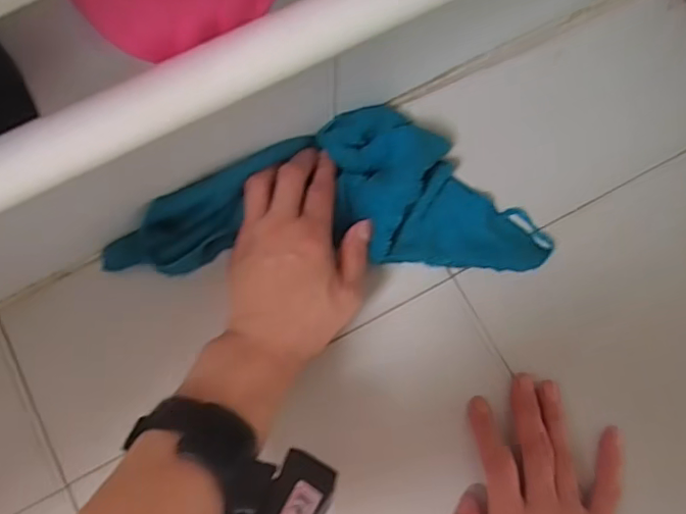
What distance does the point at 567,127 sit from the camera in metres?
0.480

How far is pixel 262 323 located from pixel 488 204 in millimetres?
190

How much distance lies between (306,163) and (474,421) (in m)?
0.207

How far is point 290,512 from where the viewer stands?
0.288m

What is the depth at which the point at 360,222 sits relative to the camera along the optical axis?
1.296ft

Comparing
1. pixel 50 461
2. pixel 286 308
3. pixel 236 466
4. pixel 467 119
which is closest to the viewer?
pixel 236 466

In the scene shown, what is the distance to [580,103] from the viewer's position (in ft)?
1.540

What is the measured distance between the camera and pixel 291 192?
387mm

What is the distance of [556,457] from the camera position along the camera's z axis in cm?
37.1

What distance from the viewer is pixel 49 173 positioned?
21.4 centimetres

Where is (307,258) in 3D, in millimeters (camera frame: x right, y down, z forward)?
(-22, 1, 359)

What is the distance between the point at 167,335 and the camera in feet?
1.334

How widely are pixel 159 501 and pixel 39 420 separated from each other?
7.57 inches

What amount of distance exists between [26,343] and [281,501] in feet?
0.746

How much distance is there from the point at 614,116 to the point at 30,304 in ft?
1.509

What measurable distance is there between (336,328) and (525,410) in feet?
0.454

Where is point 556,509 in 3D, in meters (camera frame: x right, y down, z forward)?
(0.130, 0.153, 0.359)

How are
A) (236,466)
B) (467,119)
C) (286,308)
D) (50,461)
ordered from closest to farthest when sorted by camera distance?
(236,466) → (286,308) → (50,461) → (467,119)

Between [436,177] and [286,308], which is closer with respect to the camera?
[286,308]

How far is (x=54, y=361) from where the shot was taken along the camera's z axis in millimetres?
393

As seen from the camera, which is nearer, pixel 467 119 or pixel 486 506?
pixel 486 506

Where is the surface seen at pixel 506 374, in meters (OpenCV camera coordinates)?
(0.111, 0.080, 0.399)
